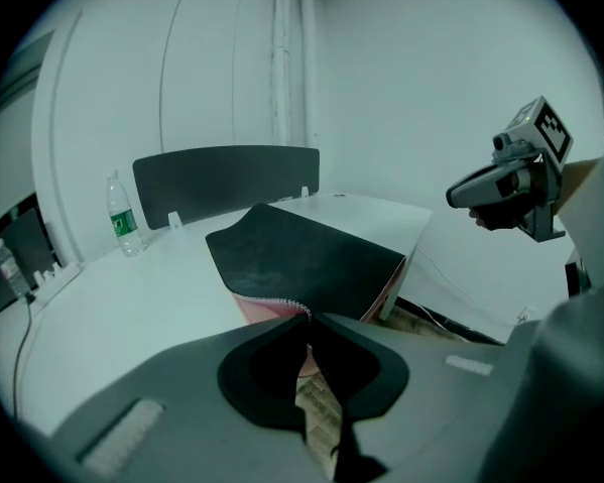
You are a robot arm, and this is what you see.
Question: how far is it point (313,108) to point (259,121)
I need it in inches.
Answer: 11.9

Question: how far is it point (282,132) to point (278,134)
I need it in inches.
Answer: 0.8

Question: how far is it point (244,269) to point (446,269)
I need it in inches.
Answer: 39.5

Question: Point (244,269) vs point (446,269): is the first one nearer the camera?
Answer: Yep.

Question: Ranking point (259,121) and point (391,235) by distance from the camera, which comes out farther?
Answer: point (259,121)

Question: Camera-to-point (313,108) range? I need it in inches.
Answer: 26.0

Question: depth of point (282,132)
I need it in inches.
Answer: 23.9

